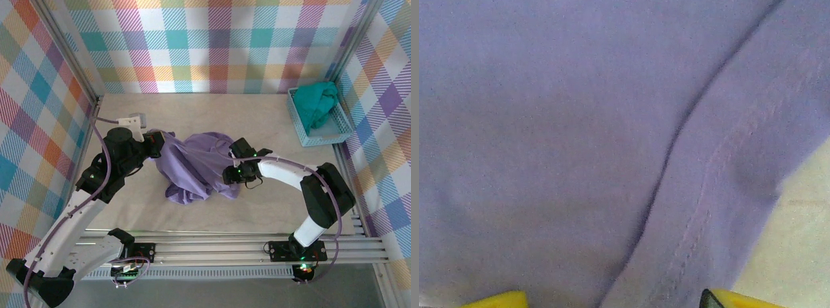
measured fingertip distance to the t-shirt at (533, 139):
2 in
